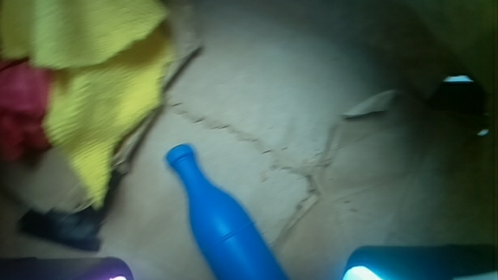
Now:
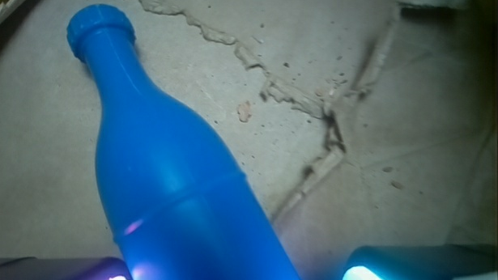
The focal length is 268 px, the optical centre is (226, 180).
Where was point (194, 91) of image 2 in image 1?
[236, 167]
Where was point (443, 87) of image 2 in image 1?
[380, 151]
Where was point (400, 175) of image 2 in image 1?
[354, 204]
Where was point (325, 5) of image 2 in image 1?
[304, 112]
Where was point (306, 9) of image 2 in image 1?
[293, 116]
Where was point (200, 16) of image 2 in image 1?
[235, 126]
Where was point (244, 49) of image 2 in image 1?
[261, 142]
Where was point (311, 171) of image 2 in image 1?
[301, 206]
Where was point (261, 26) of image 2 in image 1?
[270, 128]
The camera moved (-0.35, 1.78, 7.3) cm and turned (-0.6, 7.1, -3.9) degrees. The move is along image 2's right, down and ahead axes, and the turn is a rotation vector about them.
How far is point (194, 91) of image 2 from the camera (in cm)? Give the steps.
Same point in image 1: (236, 167)
Lens distortion: small
Without the rotation = (236, 167) rotated by (0.6, -7.1, 3.9) degrees = (204, 164)
Disparity in y = 164 - 91 = 73 px
Pixels from centre = 164 - 180 = -16 px
Depth = (focal length × move down - pixels from centre × move ahead) / disparity = (268 × 1.78 - (-16) × 7.3) / 73 = (477.04 - (-116.8)) / 73 = 593.84 / 73 = 8.1 cm
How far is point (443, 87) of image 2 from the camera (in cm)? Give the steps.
Same point in image 1: (380, 151)
Lens distortion: too large to triangulate
Depth ≈ 8.1 cm
